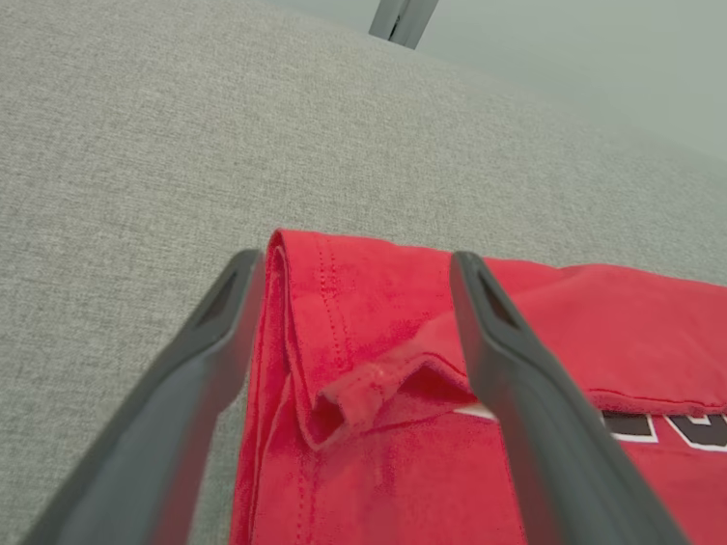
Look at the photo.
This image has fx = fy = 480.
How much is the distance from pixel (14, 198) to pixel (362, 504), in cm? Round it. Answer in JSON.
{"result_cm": 16}
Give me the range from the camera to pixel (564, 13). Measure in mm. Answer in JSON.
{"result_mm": 648}
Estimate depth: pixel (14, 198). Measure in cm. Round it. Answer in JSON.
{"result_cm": 16}
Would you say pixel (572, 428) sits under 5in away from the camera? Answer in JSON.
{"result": true}
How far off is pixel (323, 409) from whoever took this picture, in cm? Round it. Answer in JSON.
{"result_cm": 14}
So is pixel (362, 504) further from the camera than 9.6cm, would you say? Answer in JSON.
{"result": true}
